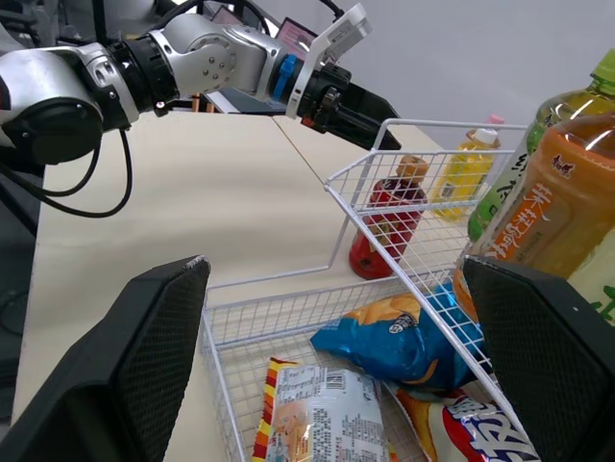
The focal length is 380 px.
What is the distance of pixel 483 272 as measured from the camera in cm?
9.3

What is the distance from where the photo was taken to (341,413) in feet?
0.890

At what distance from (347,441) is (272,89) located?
0.305 meters

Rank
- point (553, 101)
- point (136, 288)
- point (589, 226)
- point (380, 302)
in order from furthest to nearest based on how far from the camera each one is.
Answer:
point (380, 302) → point (553, 101) → point (589, 226) → point (136, 288)

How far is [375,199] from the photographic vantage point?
383 millimetres

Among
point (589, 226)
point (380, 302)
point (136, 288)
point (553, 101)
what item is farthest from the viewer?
point (380, 302)

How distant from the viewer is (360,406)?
280mm

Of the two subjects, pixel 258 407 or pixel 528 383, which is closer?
pixel 528 383

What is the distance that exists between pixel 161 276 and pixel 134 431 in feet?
0.090

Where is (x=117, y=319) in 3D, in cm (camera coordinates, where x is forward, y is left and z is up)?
(6.3, 3.2, -1.5)

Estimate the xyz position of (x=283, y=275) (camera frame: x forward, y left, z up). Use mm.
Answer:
(423, 27, -49)

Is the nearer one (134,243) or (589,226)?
(589,226)

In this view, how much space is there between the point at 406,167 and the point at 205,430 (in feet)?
0.963

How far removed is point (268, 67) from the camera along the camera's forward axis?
0.347 meters

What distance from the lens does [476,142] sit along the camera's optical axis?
21.76 inches

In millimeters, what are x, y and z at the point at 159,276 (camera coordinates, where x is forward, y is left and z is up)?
(74, 29, -9)

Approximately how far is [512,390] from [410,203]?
12.54 inches

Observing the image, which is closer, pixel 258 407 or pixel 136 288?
pixel 136 288

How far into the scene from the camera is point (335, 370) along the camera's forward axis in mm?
304

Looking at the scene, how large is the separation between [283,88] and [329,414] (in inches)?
11.11

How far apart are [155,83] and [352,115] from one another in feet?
0.572

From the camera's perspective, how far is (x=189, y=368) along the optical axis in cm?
8.7

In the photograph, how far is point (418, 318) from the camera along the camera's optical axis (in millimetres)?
282
